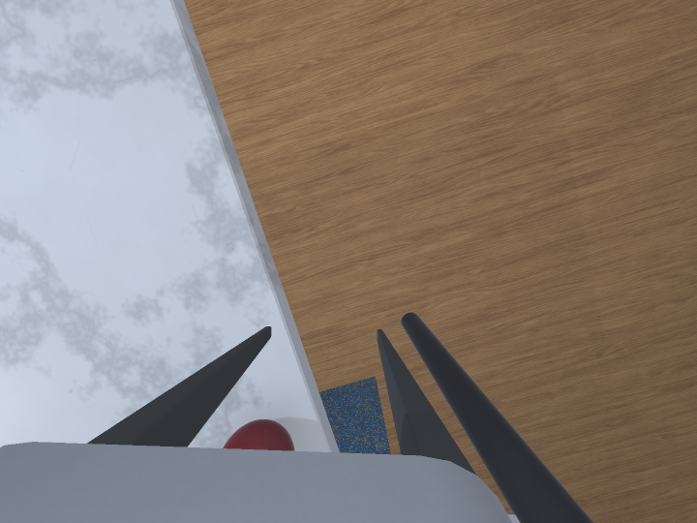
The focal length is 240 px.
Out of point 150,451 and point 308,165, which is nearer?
point 150,451

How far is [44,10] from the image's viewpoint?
20.3cm

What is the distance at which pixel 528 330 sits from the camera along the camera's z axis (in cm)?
118.4

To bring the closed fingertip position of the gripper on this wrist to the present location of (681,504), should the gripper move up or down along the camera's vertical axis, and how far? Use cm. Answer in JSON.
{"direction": "down", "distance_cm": 125.4}

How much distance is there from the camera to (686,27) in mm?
1028

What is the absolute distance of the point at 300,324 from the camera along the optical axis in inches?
46.09

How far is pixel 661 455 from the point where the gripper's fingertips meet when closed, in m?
2.214

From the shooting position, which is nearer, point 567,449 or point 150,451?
point 150,451

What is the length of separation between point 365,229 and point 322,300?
0.390 meters

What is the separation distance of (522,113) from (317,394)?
1370 millimetres

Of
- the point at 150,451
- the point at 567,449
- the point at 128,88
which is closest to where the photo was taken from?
the point at 150,451

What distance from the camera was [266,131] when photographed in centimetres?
106.3

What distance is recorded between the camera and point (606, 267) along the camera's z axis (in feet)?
3.772

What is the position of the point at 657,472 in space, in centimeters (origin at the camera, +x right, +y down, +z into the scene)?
(162.4, 110.6, 128.5)

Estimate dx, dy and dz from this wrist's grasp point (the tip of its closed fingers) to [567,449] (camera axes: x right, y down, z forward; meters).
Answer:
(1.148, 0.929, 1.115)

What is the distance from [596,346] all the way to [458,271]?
2.598ft

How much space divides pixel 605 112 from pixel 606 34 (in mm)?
311

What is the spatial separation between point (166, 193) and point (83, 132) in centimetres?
8.5

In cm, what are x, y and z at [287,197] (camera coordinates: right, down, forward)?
(-27.6, -28.9, 109.8)

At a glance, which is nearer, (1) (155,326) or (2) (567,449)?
(1) (155,326)

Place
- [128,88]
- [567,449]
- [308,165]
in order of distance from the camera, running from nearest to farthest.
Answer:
[128,88], [308,165], [567,449]

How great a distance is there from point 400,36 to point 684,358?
6.678 feet

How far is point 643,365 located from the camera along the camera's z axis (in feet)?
3.973

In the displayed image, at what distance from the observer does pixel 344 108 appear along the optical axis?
105.5cm

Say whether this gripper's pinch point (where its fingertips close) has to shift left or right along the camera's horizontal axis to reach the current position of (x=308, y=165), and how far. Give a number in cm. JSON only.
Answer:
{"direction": "left", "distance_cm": 16.3}

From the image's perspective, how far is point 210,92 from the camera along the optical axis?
0.225m

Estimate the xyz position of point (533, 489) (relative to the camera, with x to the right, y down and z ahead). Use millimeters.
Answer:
(282, 347, 372)
